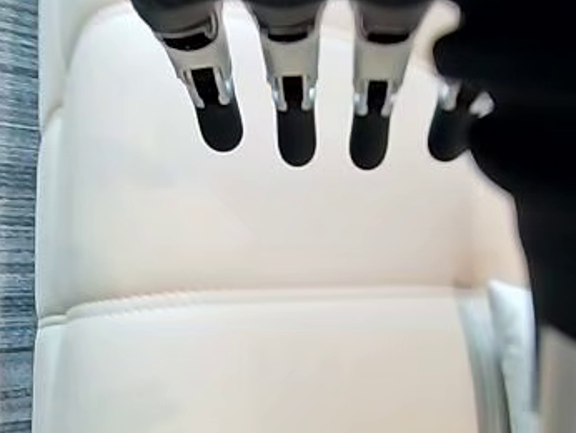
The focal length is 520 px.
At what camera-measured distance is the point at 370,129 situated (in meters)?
0.162

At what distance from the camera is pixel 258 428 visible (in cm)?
28.7

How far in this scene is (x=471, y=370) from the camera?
35.5 centimetres

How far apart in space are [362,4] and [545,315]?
63 mm

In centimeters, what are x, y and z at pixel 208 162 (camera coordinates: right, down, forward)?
(-4.3, -3.0, 30.6)

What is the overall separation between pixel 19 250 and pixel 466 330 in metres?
0.500

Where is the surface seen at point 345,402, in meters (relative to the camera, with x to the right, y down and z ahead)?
(0.034, 0.111, 0.306)

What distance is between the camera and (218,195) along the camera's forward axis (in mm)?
304

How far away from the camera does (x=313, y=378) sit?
30.0 centimetres

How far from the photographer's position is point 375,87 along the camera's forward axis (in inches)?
5.84

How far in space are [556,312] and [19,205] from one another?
2.187 ft

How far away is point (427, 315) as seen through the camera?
342 mm

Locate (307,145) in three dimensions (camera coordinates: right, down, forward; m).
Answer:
(0.007, -0.026, 0.192)

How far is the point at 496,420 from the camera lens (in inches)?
14.17

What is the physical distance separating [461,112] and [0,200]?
617 mm

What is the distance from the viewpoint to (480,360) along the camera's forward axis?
359 mm
